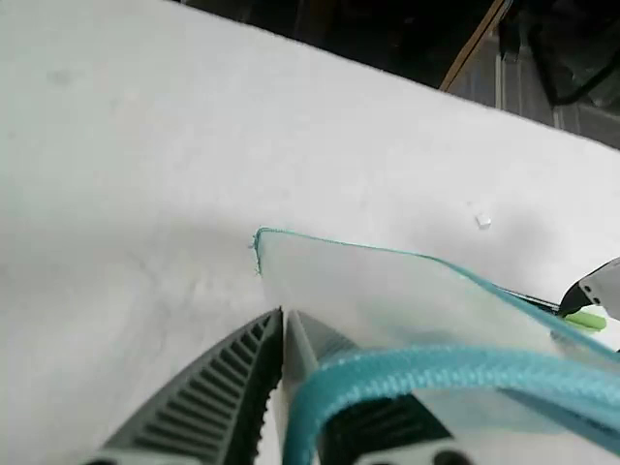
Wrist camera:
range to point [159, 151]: 0.401 m
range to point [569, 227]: 0.428 m
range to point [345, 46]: 1.237 m
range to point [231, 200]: 0.387 m
